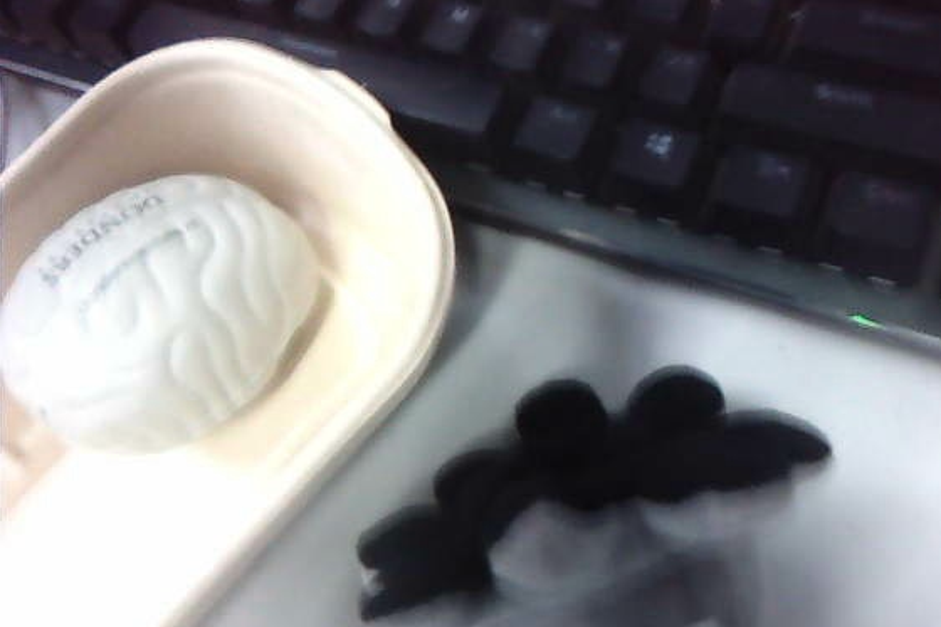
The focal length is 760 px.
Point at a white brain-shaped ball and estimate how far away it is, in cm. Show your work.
Position in the image: (160, 313)
Opposite edges: (62, 439), (249, 189)
Span in the image = sqrt((249 - 62)^2 + (439 - 189)^2) = 312 px
Physical span ≈ 7.1 cm
Depth = focal length * physical span / span in the image = 760 * 7.1 / 312 = 17.3 cm
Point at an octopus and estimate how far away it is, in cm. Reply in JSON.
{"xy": [588, 515], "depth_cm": 10.7}
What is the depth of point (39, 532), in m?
0.20
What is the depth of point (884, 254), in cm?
15.3
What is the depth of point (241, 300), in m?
0.17
